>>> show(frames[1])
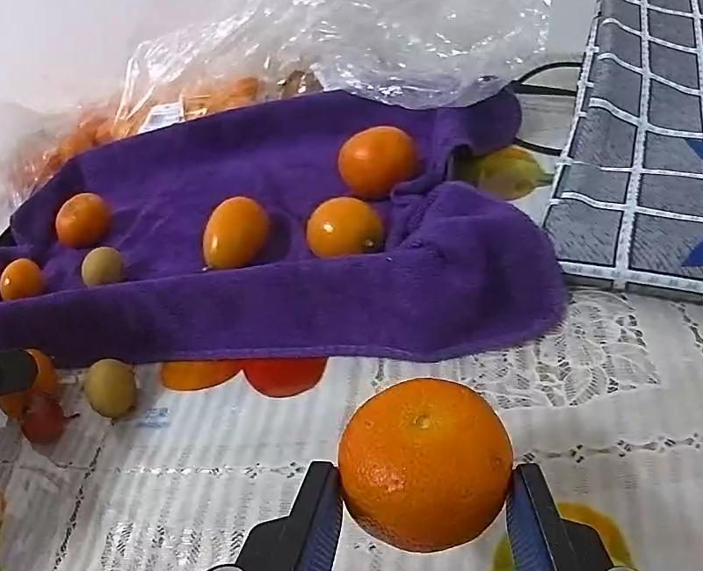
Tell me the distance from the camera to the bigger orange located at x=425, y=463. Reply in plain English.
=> 4.0 in from the camera.
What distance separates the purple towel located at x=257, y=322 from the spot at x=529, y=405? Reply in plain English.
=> Somewhere around 4.4 in.
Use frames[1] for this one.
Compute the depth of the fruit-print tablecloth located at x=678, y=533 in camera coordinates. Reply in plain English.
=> Its depth is about 4.8 in.
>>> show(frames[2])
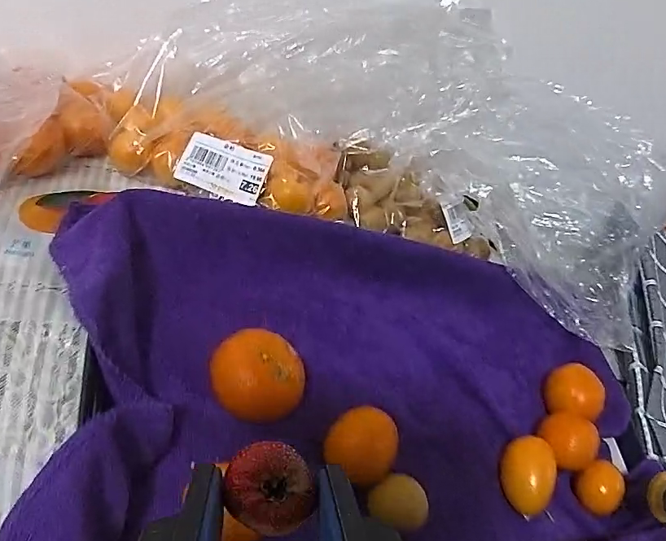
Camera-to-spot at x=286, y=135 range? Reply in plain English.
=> About 13.4 in from the camera.
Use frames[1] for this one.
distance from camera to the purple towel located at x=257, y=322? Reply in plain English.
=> 8.6 in.
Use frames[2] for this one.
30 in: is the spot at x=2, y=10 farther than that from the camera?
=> No
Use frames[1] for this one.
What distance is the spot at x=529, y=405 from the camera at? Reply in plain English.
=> It's 6.9 in away.
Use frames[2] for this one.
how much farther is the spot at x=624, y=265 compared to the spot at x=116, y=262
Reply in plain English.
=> Looks like 6.4 in.
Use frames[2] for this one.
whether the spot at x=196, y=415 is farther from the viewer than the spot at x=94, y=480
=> Yes
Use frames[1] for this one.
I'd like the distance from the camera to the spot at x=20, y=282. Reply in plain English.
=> Close to 11.8 in.
